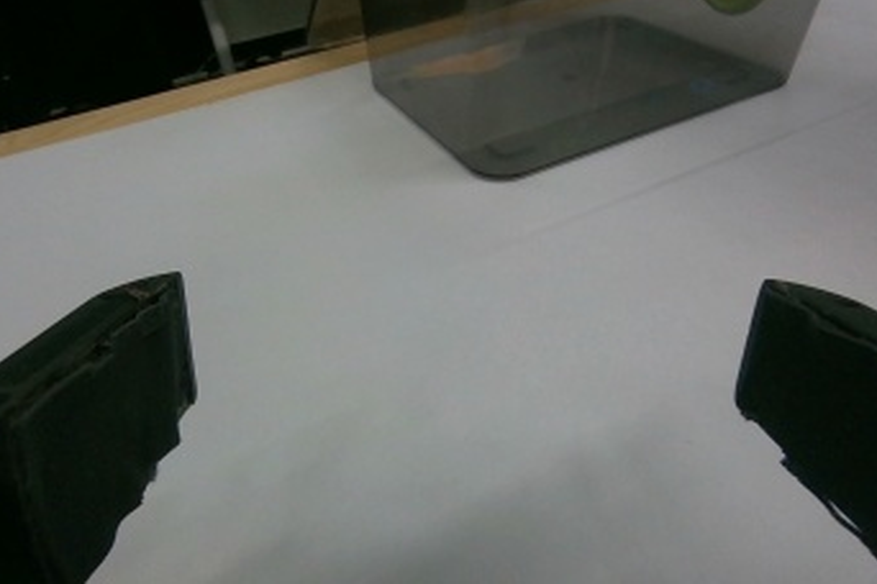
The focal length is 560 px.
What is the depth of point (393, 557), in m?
0.15
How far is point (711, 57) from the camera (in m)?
0.29
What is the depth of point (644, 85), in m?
0.28
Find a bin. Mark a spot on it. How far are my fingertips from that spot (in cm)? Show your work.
Where the fingertips would meet: at (463, 309), depth ~ 11.2 cm
Bin: at (588, 73), depth ~ 25.9 cm
Forward = object depth - fingertip depth = 25.9 - 11.2 = 14.7 cm
Right of the fingertips ~ 7.3 cm
Down from the fingertips ~ -10.2 cm
Straight-line distance = sqrt(forward**2 + right**2 + down**2) = sqrt(14.7**2 + 7.3**2 + (-10.2)**2) = 19.3 cm
